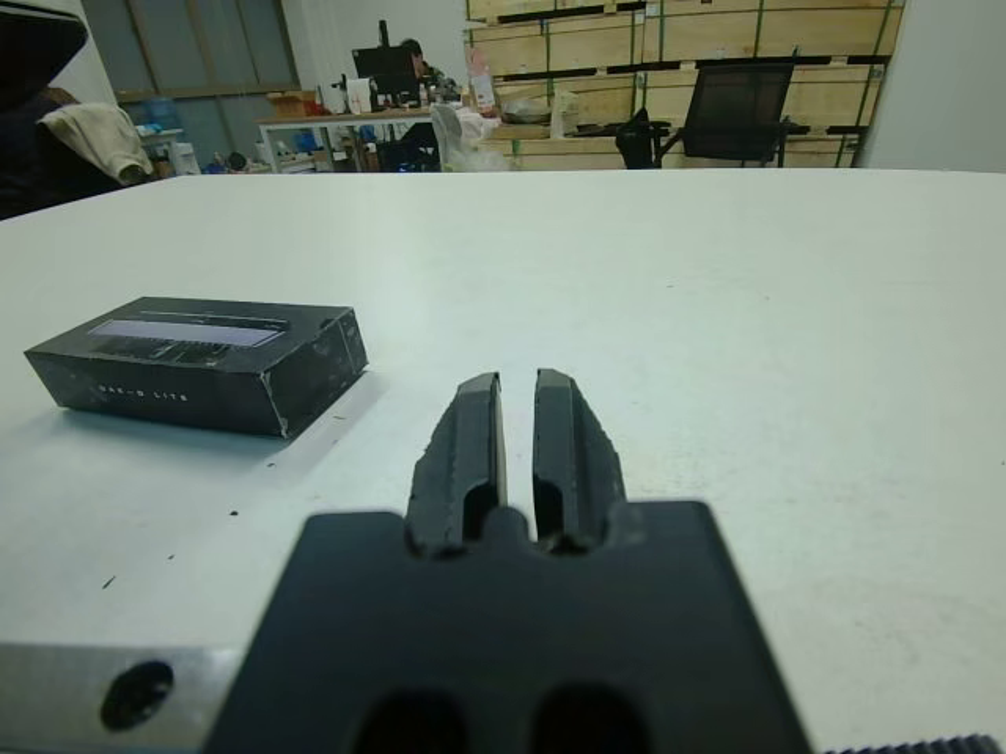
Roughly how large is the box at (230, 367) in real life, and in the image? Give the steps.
Actual size ≈ 12.5 cm
Edges: (27, 358), (360, 374)
Size in pixels = √((360 − 27)² + (374 − 358)²) = 333 px
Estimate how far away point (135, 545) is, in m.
0.12
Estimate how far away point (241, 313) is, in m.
0.19
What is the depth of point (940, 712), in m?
0.08
